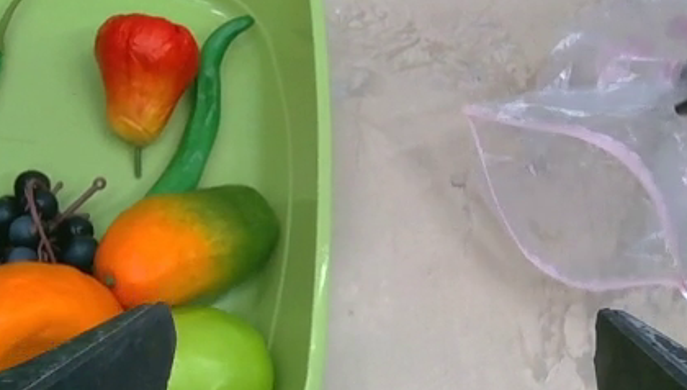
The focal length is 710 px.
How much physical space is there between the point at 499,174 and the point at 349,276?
15.7cm

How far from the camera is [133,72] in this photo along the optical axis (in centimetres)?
42.8

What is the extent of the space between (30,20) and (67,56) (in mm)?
32

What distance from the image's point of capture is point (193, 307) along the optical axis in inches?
14.77

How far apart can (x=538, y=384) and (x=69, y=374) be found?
0.445 metres

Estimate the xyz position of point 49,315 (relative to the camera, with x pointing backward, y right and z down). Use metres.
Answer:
(-0.314, -0.124, 0.051)

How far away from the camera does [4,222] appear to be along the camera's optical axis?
381 millimetres

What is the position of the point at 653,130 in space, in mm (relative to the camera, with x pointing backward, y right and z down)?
(-497, 228, -47)

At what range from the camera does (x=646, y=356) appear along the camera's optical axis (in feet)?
0.360

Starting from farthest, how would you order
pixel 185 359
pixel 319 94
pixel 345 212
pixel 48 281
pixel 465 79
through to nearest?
1. pixel 465 79
2. pixel 345 212
3. pixel 319 94
4. pixel 185 359
5. pixel 48 281

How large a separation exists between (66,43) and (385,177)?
22.7 cm

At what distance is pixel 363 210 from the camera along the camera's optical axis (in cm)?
50.0

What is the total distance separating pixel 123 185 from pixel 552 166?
33.0 cm

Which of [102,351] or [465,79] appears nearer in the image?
[102,351]

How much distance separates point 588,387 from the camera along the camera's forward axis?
51.2cm

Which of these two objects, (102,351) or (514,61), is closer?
(102,351)

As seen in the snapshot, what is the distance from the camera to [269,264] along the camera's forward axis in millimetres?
426

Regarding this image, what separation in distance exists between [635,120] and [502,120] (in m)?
0.097

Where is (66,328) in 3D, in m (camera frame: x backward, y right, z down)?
(-0.316, -0.119, 0.058)

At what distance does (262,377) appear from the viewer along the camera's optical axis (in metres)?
0.364

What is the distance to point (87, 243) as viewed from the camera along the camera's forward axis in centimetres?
38.8

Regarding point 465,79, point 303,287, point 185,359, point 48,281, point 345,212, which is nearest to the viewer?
point 48,281

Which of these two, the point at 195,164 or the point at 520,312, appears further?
the point at 520,312
